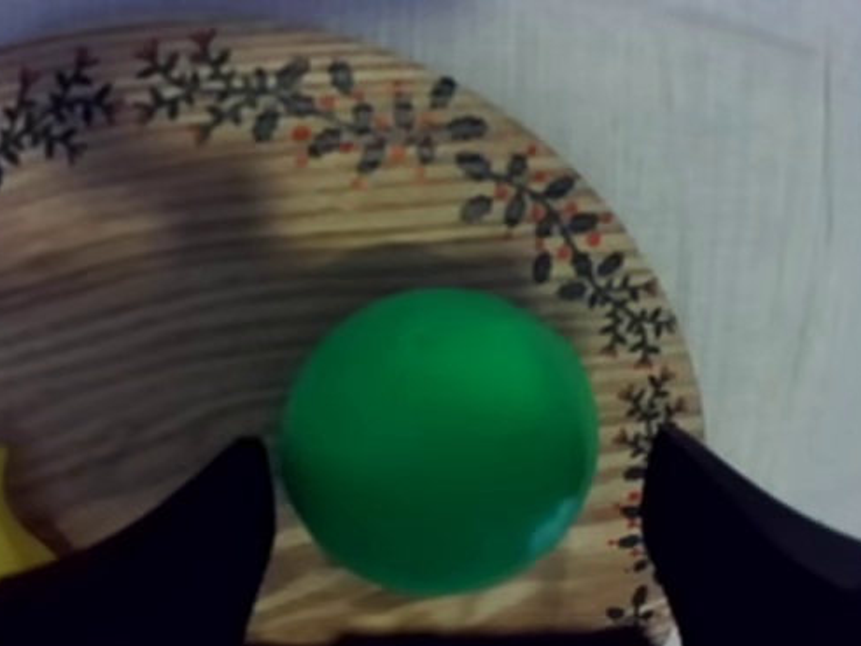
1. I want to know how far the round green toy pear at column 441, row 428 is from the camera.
0.13 m.
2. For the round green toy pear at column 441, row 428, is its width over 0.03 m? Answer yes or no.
yes
